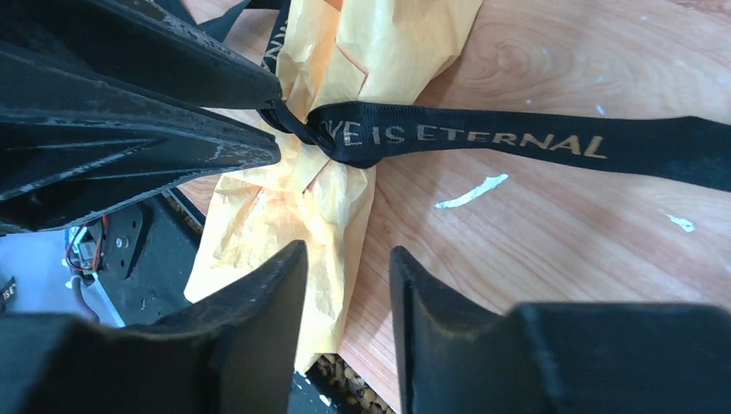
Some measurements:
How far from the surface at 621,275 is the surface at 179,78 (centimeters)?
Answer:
16.4 centimeters.
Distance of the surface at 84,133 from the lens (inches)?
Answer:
3.8 inches.
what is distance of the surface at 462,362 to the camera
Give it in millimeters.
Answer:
48 millimeters.
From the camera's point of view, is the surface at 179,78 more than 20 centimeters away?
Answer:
No.
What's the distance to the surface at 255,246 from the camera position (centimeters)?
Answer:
17.9 centimeters.
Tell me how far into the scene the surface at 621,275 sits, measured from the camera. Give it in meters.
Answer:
0.130 meters.
